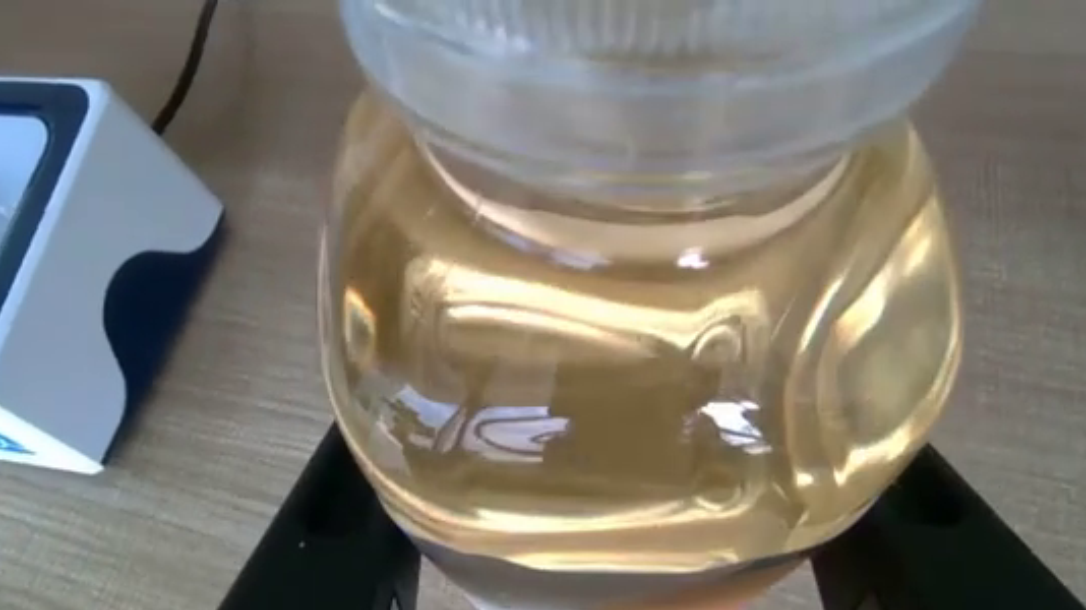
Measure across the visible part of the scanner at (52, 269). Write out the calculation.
Physical size ≈ 12.0 cm
Endpoints: (43, 466), (61, 78)
Size in the image = √((61 − 43)² + (466 − 78)²) = 388 px
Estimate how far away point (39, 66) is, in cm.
30.5
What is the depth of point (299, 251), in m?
0.251
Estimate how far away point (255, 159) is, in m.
0.274
